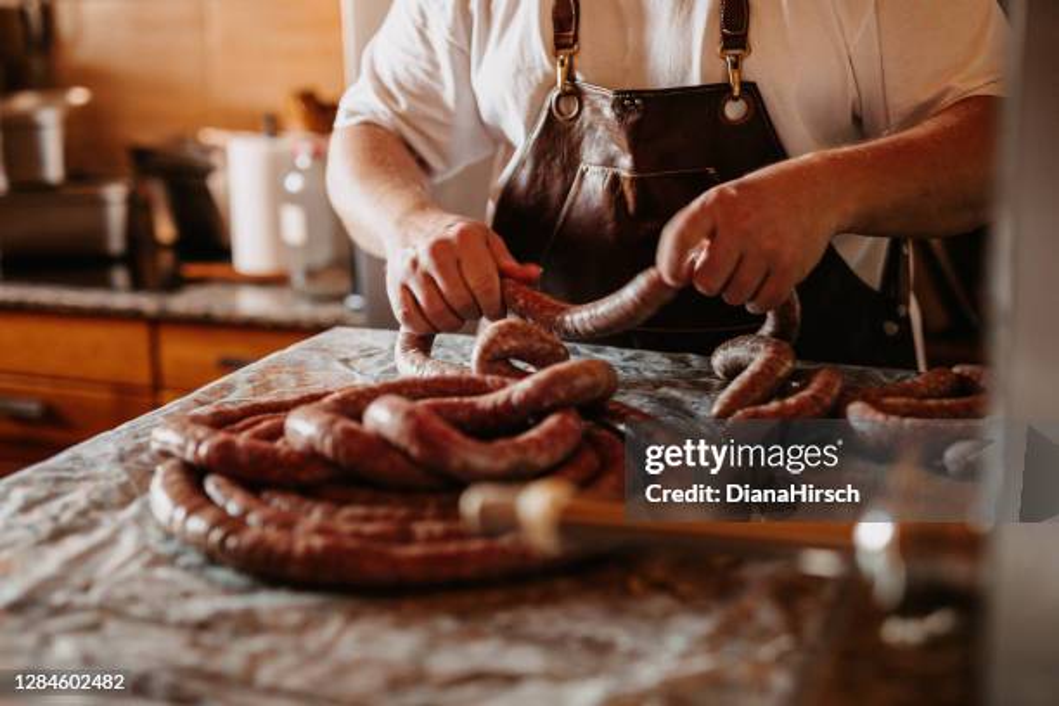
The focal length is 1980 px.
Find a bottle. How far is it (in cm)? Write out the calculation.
Pixel: (314, 225)
Opposite edges: (300, 137), (322, 298)
Size in pixels = sqrt((322 - 300)**2 + (298 - 137)**2) = 162 px
True size ~ 22.4 cm
Distance from the camera = focal length * true size / size in pixels = 1980 * 22.4 / 162 = 273.8 cm
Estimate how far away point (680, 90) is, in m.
1.853
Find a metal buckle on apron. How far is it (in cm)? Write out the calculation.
Pixel: (736, 97)
Opposite edges: (734, 49), (736, 121)
Size in pixels = sqrt((736 - 734)**2 + (121 - 49)**2) = 72 px
True size ~ 6.8 cm
Distance from the camera = focal length * true size / size in pixels = 1980 * 6.8 / 72 = 187.0 cm
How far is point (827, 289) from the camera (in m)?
1.924
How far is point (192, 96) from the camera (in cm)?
314.4
